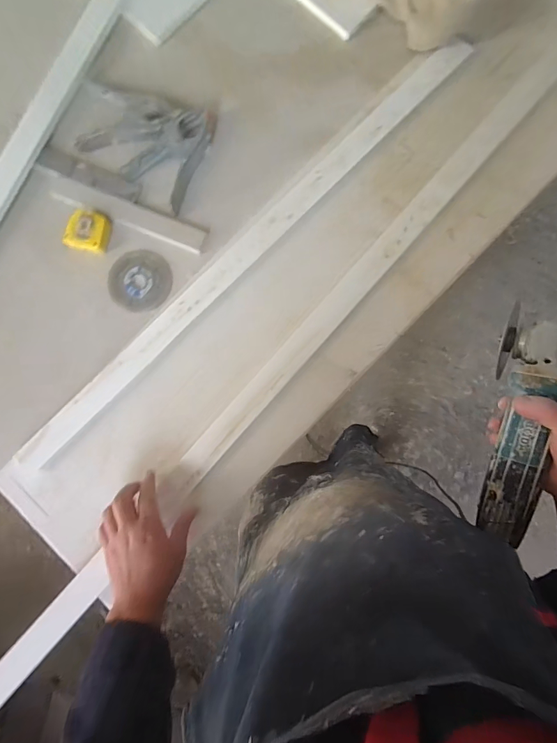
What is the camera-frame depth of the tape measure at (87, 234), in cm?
53.6
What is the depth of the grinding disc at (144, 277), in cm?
54.7
